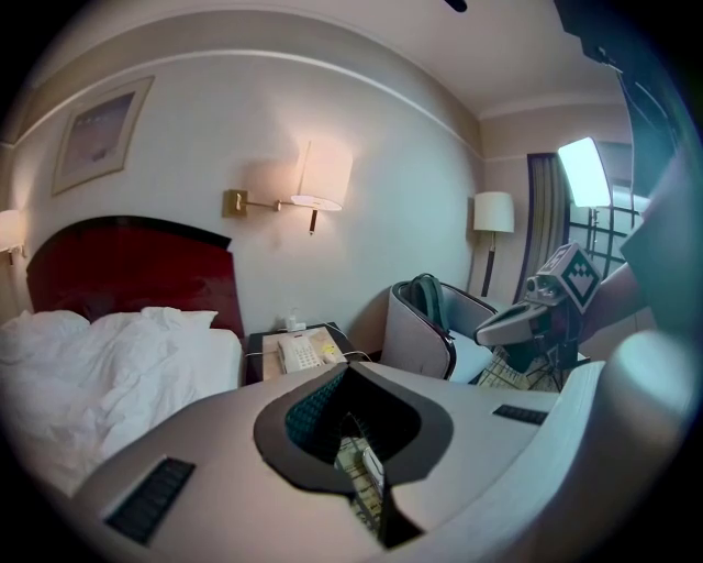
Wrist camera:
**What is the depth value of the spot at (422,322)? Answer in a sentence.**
From the lens, the spot at (422,322) is about 801 mm away.

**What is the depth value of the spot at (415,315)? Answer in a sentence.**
From the lens, the spot at (415,315) is about 848 mm away.

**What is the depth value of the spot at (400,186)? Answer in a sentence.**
From the lens, the spot at (400,186) is about 1067 mm away.

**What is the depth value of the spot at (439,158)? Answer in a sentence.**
From the lens, the spot at (439,158) is about 1194 mm away.

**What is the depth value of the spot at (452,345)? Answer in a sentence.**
From the lens, the spot at (452,345) is about 664 mm away.

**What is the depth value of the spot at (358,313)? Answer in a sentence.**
From the lens, the spot at (358,313) is about 1159 mm away.

